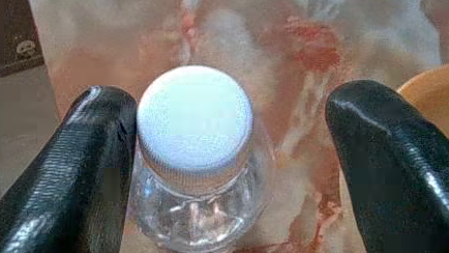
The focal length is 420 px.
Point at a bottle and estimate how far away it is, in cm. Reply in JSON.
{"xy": [204, 163], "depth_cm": 9.1}
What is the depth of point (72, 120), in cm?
8.2
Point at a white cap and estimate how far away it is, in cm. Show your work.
Location: (195, 120)
Endpoints: (195, 66), (195, 194)
Apparent size = 194 - 66 = 128 px
True size: about 3.0 cm
Distance from the camera = focal length * true size / apparent size = 420 * 3.0 / 128 = 9.8 cm
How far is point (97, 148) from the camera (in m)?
0.07
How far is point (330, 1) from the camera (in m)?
0.29
